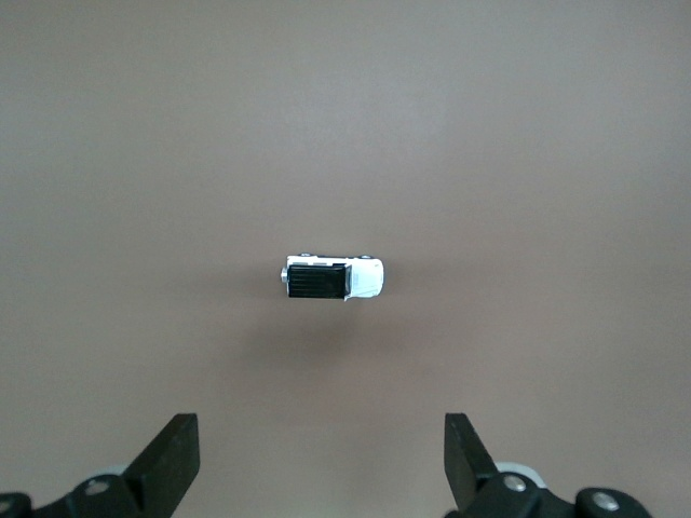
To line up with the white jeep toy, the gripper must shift left.
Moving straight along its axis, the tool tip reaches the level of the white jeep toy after 35.9 centimetres.
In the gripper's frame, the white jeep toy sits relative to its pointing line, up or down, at 1.6 centimetres up.
